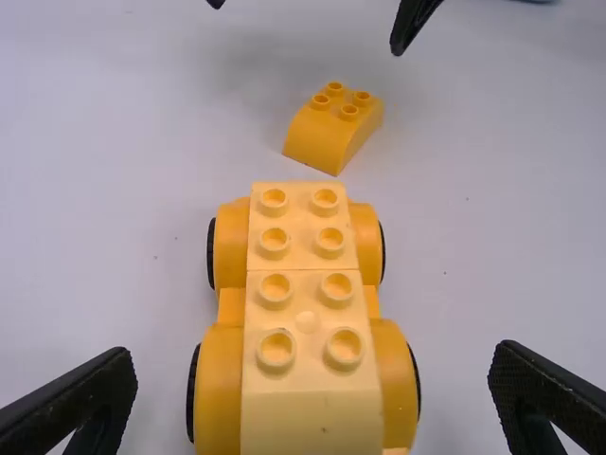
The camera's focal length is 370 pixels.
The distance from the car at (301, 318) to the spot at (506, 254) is twelve centimetres.
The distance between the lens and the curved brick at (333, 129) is eighteen centimetres.
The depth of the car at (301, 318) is nine centimetres.
